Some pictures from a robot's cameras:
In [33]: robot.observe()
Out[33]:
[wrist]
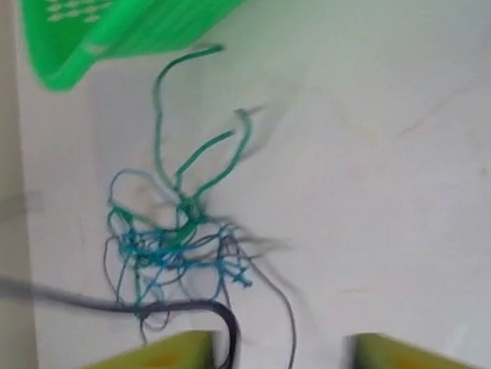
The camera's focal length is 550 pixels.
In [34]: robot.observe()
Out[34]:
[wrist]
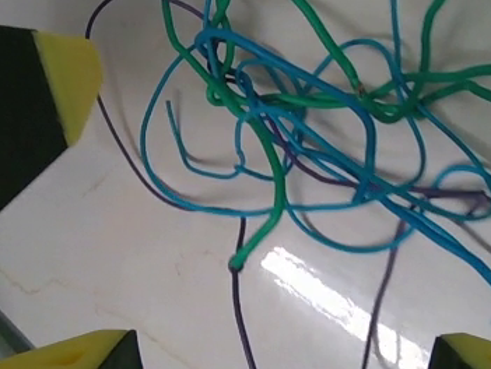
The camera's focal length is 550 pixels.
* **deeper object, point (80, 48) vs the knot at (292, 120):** knot at (292, 120)
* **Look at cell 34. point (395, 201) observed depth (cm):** 18.5
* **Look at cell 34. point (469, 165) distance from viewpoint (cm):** 17.1
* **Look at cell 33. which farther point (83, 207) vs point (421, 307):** point (83, 207)
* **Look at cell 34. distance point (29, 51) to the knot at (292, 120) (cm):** 8.9
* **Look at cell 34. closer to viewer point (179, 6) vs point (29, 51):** point (29, 51)
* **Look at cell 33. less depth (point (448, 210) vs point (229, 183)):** point (448, 210)
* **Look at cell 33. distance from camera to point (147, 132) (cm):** 45.6
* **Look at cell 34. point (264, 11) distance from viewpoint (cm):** 20.9
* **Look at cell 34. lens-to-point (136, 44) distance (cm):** 24.5
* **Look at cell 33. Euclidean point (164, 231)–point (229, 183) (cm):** 9.3
